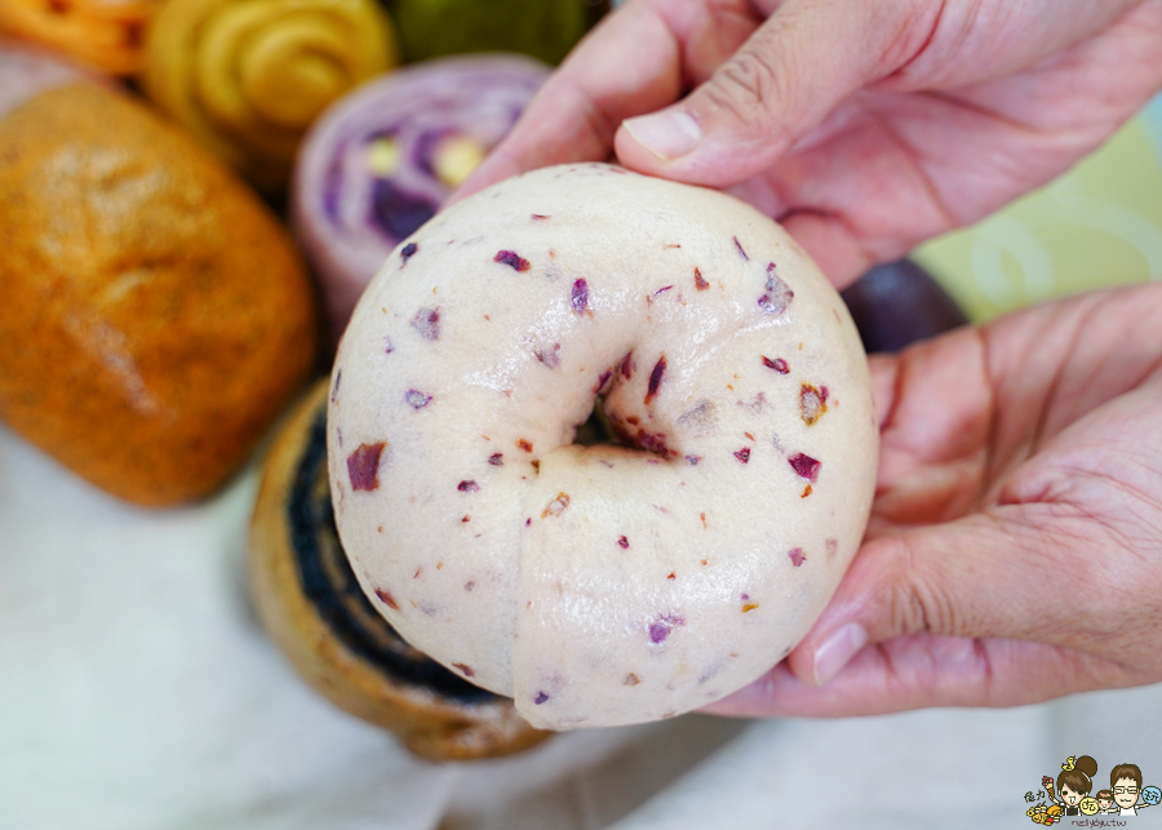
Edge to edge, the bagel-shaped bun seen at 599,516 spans 92 millimeters.
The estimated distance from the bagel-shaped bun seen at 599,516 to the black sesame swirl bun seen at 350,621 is 97 millimeters.
